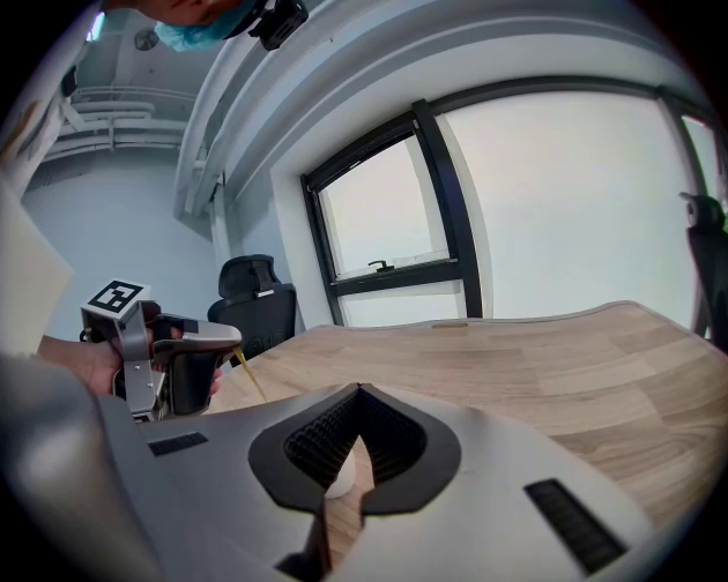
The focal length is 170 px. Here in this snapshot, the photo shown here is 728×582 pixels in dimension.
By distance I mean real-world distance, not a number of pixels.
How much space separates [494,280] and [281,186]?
1.31m

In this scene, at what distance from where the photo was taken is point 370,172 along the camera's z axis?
2.974 ft

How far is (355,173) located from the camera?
0.95 metres

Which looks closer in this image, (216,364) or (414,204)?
(216,364)

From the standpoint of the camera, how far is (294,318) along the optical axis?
95.3cm

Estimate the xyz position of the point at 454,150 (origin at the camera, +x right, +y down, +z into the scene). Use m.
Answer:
(0.430, -0.674, 0.648)

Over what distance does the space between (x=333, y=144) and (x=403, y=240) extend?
2.355 ft

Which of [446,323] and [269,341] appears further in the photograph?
[269,341]

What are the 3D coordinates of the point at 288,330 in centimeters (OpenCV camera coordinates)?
(-43.5, 22.8, 94.4)

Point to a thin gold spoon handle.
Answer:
[252,377]

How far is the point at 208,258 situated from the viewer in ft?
4.20

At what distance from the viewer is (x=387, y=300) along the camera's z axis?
102.6 cm

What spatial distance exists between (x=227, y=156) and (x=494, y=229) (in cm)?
161.3

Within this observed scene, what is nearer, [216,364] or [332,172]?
[216,364]

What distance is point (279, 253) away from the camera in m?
0.99

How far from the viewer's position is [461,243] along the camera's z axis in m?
0.68

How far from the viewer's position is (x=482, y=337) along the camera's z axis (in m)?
0.39

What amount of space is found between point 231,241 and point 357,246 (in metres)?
1.13
